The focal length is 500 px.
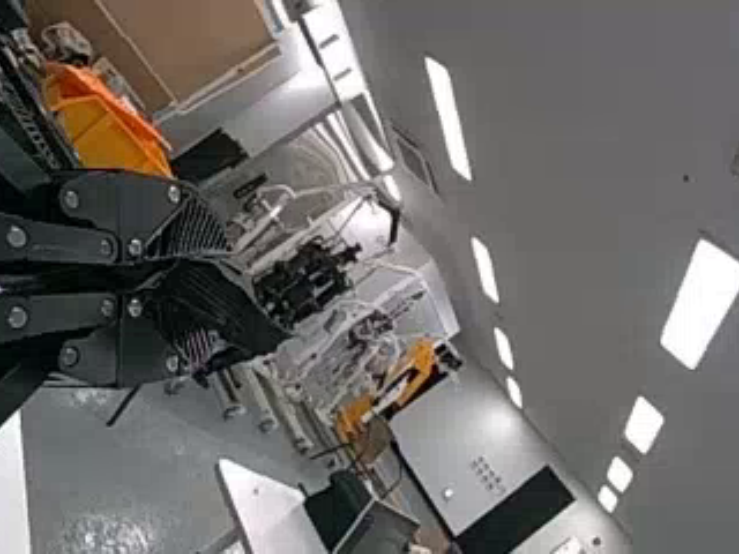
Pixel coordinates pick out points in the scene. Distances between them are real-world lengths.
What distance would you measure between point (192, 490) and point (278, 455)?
138.1 centimetres

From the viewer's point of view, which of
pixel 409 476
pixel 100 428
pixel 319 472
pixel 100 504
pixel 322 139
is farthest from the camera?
pixel 409 476

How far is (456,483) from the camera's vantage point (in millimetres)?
7017

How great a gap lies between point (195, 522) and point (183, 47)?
2.932 meters

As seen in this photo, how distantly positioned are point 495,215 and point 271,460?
2.899 metres

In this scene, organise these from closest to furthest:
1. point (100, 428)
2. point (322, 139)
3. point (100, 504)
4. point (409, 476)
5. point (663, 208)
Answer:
1. point (100, 504)
2. point (100, 428)
3. point (663, 208)
4. point (322, 139)
5. point (409, 476)

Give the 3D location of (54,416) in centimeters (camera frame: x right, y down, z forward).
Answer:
(-119.0, 52.9, 193.9)

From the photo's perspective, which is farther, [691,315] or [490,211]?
[490,211]

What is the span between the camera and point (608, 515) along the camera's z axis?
701.0 centimetres

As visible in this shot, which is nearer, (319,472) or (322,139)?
(319,472)

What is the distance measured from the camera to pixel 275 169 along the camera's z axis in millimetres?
4827

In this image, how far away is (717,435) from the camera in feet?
11.602

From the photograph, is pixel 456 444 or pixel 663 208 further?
pixel 456 444

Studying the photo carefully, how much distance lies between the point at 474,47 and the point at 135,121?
2.544 metres

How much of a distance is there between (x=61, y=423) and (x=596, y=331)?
12.895ft

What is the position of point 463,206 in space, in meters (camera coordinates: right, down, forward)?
(1.006, -0.756, 5.333)

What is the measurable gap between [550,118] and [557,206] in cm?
77.4

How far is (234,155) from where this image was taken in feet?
17.295

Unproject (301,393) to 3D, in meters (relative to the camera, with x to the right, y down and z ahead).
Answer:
(-0.704, 1.216, 5.277)

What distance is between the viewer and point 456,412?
7.270 metres

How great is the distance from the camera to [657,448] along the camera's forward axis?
4.644 metres

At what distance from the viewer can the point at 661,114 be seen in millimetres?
2203

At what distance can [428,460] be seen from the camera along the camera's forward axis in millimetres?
7076
